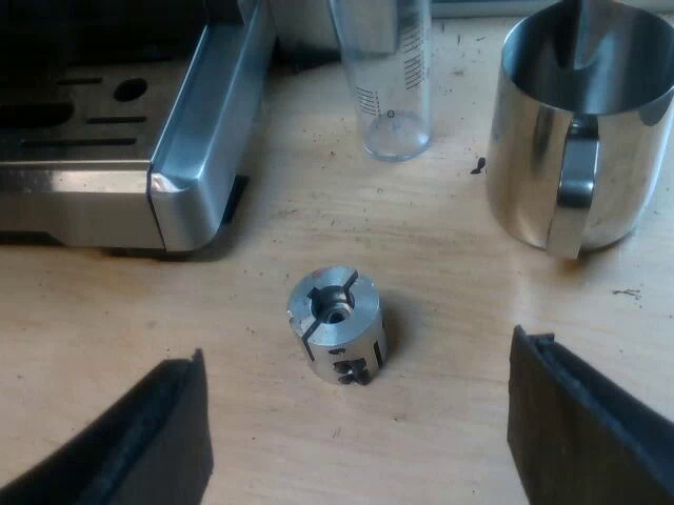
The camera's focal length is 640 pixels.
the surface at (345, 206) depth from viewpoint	35.9 cm
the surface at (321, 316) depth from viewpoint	28.9 cm
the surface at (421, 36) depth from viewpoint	31.1 cm
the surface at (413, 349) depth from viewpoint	30.3 cm
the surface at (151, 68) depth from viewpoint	36.0 cm
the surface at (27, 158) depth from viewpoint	33.1 cm
